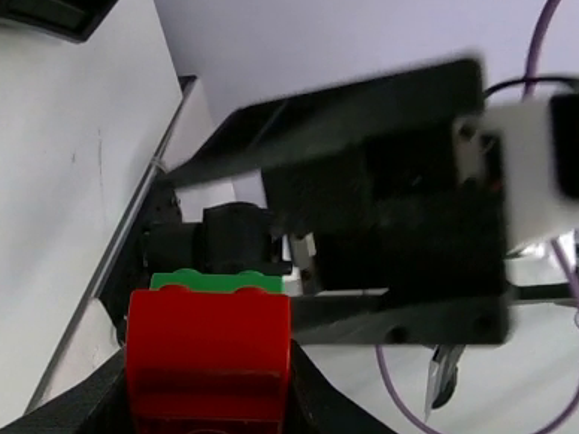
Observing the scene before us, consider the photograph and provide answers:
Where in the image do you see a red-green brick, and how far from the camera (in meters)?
(208, 363), 0.105 meters

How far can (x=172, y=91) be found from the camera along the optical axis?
0.721 m

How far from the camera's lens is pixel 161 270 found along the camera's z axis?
0.577 meters

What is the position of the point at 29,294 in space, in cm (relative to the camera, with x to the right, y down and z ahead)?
(-19.4, 5.7, 41.6)

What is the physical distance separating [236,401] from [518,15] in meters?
0.691

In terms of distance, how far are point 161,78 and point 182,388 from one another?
0.629 meters

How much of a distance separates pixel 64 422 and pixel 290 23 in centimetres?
69.7

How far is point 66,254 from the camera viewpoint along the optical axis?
0.469 meters

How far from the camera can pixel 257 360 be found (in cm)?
10.6

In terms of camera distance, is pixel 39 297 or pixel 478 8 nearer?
pixel 39 297

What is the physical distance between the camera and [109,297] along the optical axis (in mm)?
516

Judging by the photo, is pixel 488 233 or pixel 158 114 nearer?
pixel 488 233

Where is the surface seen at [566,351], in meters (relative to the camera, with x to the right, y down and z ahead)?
(0.540, 0.265, 1.169)

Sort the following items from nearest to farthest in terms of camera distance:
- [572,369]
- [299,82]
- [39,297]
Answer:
[39,297], [299,82], [572,369]

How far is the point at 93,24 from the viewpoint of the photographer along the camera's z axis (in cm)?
45.7

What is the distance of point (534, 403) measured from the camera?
4.267ft

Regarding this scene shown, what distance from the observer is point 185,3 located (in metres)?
0.724

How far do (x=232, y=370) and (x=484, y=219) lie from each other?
0.157m
